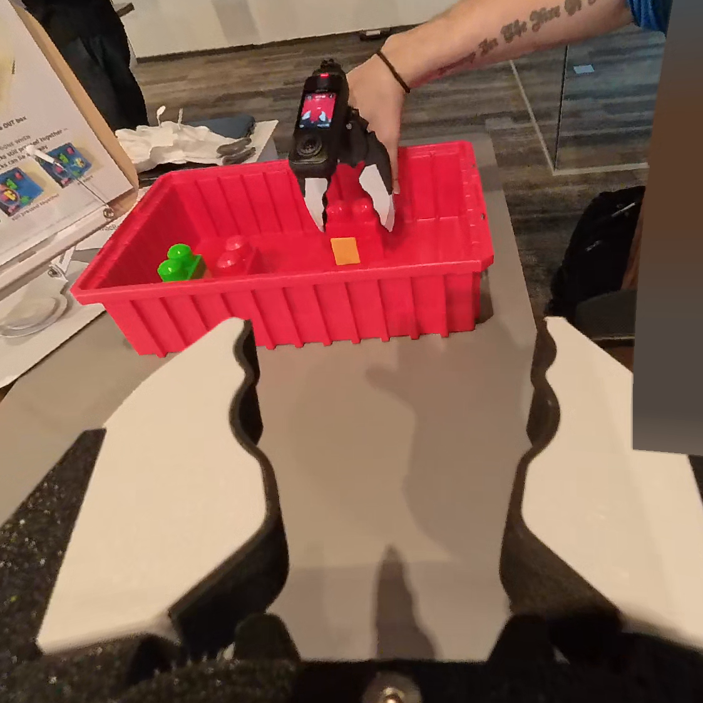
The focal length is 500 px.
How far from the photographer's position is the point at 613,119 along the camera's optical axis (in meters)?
2.693

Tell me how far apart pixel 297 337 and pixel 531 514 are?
19.15 inches

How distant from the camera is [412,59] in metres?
0.558

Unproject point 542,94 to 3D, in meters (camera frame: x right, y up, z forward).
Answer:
(1.254, 1.633, 3.119)

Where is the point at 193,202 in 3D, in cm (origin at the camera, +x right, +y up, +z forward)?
(-21.0, 20.6, 73.2)

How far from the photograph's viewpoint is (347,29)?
189.05 inches

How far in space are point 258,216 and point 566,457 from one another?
707mm

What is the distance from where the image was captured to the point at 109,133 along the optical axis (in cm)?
63.5

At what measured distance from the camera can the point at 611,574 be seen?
62 mm

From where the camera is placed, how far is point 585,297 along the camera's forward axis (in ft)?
4.420

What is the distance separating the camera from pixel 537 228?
205.4 centimetres

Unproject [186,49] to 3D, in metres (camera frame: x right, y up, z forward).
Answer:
(-1.538, 2.929, 5.145)

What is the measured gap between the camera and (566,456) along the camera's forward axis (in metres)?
0.079

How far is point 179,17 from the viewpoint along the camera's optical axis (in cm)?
496.4
